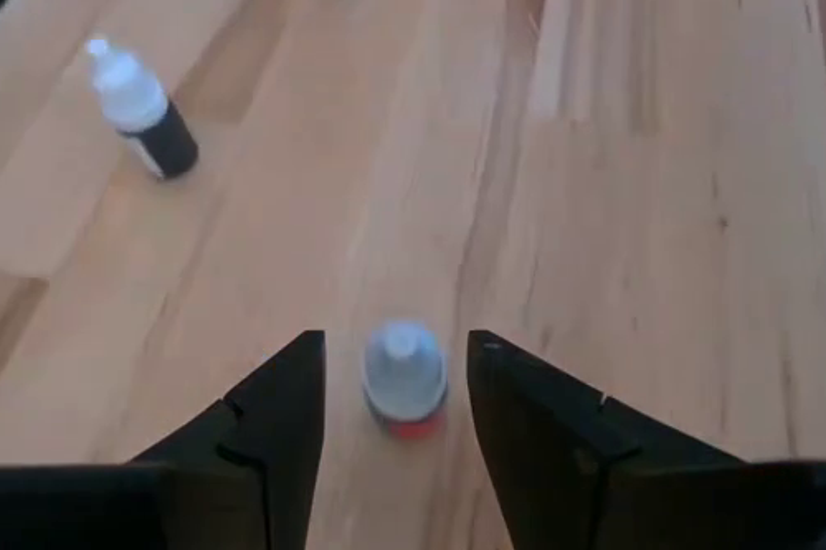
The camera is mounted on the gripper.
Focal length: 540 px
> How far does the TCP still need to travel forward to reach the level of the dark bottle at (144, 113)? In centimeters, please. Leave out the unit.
6.3
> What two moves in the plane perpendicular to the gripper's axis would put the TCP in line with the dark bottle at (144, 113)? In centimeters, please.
left: 7.0 and up: 4.1
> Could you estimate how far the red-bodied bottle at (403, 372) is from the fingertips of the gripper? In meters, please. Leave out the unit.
0.004
